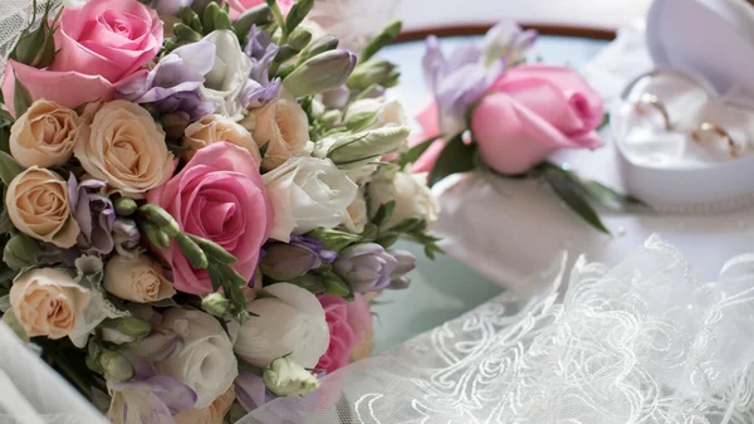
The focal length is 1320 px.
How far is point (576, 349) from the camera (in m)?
0.48
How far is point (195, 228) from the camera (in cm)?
43.2
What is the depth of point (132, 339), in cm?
43.8
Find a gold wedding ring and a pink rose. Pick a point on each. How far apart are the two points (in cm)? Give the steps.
Gold wedding ring: pixel (720, 136), depth: about 59.8 cm
Pink rose: pixel (218, 210), depth: about 43.3 cm
Offset in the image plane: about 21.0 cm
Depth offset = 59.8 - 43.3 = 16.5 cm
Distance = sqrt(offset in the image plane^2 + depth offset^2) = sqrt(21.0^2 + 16.5^2) = 26.7 cm
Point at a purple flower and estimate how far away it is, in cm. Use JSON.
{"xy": [458, 82], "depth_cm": 59.3}
